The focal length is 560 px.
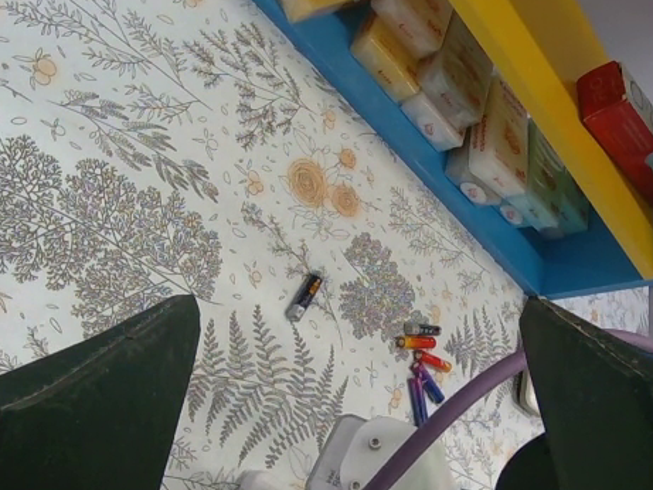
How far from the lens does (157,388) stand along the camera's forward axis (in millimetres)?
126

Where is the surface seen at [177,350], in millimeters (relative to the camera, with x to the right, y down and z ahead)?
(-36, 26, 139)

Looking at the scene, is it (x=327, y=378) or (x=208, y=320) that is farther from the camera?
(x=327, y=378)

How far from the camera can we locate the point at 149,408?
0.400 ft

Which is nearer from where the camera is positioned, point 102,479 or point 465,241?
point 102,479

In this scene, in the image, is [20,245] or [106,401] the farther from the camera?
[20,245]

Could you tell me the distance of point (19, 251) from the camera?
0.289m

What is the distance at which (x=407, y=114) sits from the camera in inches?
20.46

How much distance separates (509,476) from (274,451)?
0.687 feet

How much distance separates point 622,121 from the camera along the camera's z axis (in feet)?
1.543

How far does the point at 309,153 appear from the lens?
1.455ft

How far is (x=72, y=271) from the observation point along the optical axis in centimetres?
30.4

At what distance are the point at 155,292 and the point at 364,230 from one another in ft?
0.639

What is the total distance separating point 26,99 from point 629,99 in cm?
44.5

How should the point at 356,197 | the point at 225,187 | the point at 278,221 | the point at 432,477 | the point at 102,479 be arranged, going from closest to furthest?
the point at 102,479 < the point at 432,477 < the point at 225,187 < the point at 278,221 < the point at 356,197

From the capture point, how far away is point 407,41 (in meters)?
0.483

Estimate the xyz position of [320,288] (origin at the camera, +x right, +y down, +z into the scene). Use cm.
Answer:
(-0.4, 3.3, 42.3)

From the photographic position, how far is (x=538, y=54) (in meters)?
0.443

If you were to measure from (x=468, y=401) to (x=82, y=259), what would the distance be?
221 millimetres

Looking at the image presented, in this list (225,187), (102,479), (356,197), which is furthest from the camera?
(356,197)

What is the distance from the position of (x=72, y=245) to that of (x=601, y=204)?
1.413ft

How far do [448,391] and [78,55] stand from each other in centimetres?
39.3

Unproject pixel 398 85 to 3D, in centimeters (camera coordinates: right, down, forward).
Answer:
(6.6, -14.3, 49.7)
